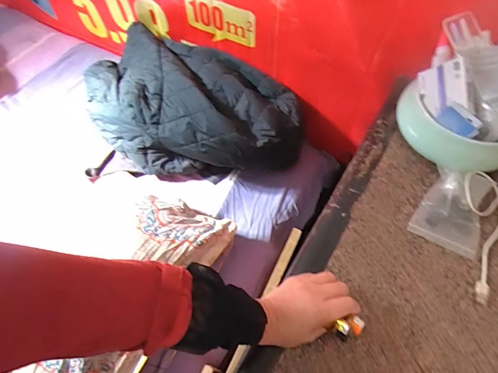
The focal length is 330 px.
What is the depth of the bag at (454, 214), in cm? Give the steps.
Edges: (476, 174), (444, 248)
True size ≈ 12.8 cm
Size in pixels = sqrt((476 - 444)^2 + (248 - 174)^2) = 81 px
Depth = focal length * true size / size in pixels = 330 * 12.8 / 81 = 52.1 cm
